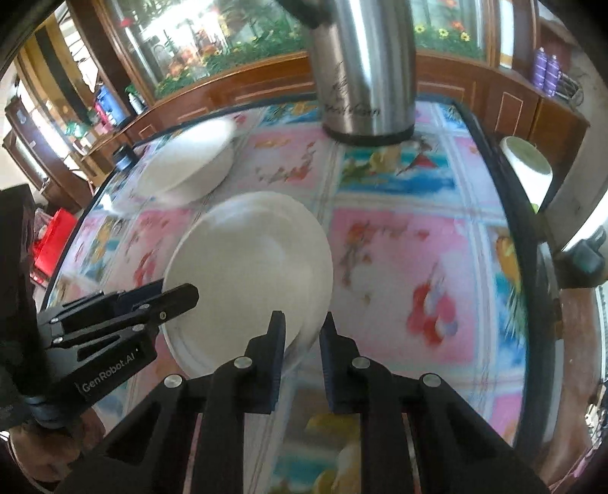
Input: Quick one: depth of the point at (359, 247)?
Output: 7.2 in.
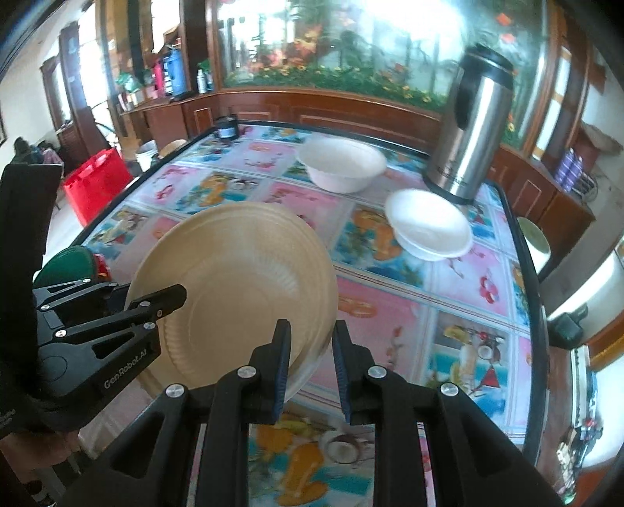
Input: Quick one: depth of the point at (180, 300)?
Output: 6.0 in.
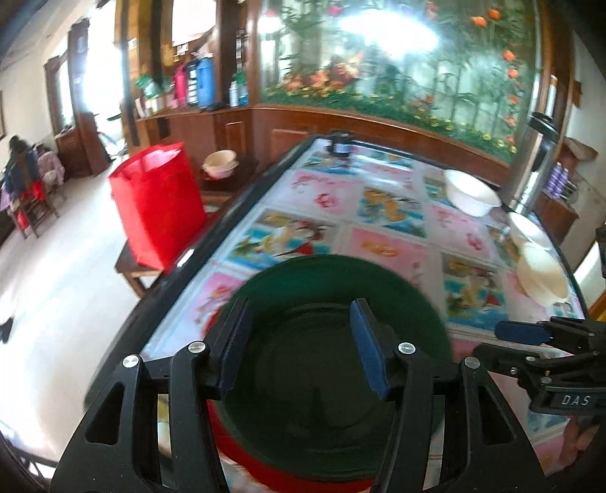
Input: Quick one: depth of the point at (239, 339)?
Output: 3.6 in.
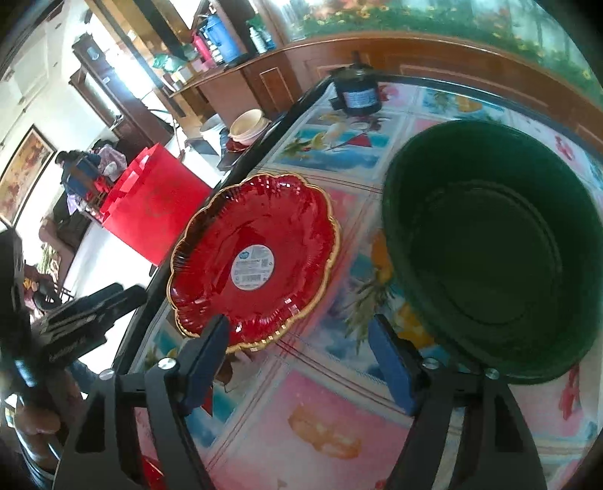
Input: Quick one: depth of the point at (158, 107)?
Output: 102.4 in.
